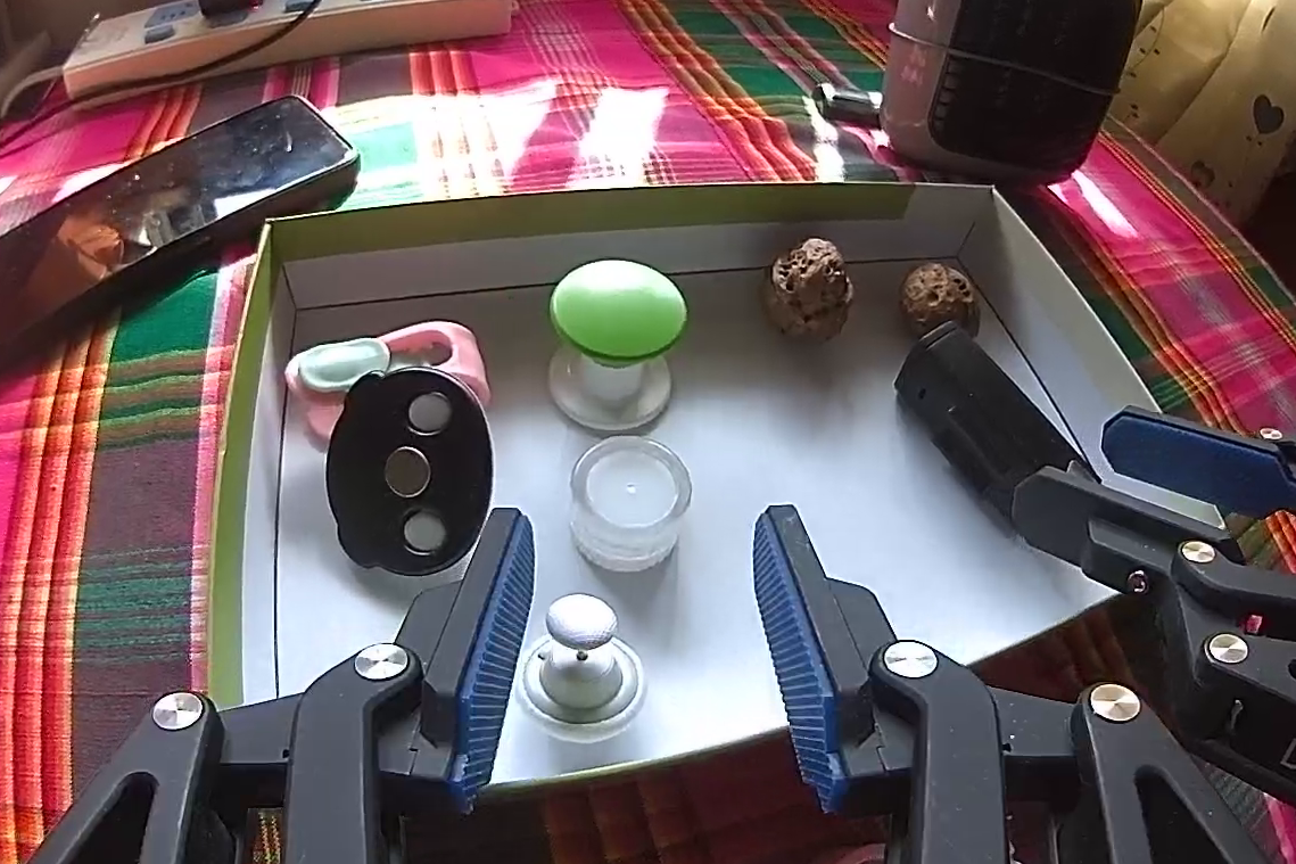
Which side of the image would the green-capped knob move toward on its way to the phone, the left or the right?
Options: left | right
left

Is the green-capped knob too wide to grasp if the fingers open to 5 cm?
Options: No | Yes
No

